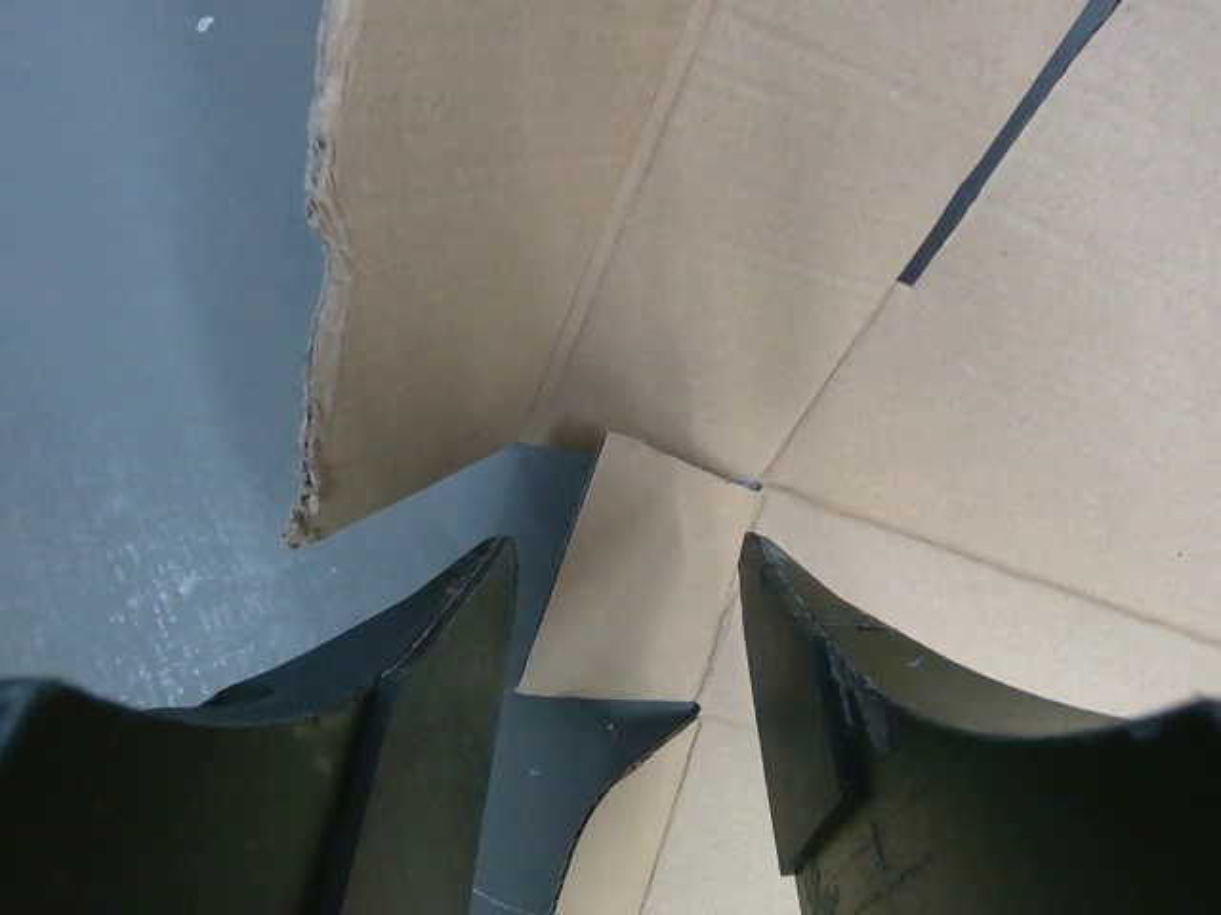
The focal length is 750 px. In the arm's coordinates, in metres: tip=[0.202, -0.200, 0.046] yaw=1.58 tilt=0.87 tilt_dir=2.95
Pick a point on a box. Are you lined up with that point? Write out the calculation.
Box: pixel (863, 305)
Going straight down, the gripper lands at: (617, 549)
Error right in the image ≈ 0.057 m
Error up in the image ≈ 0.052 m
Image right, in the arm's axes = (cos(yaw), sin(yaw)) = (cos(1.58), sin(1.58)) = (-0.009, 1.000)
Image up, in the arm's axes = (-sin(yaw), cos(yaw)) = (-1.000, -0.009)
Move = error right × image right + error up × image up = 0.057 × (-0.009, 1.000) + 0.052 × (-1.000, -0.009) = (-0.053, 0.057) m
New position = tip + move = (0.202, -0.200) + (-0.053, 0.057) = (0.149, -0.143) m
Length of the move = √((-0.053)² + 0.057²) = 0.078 m
Lined up (within 0.02 m)? 0.078 ≥ 0.02, so no
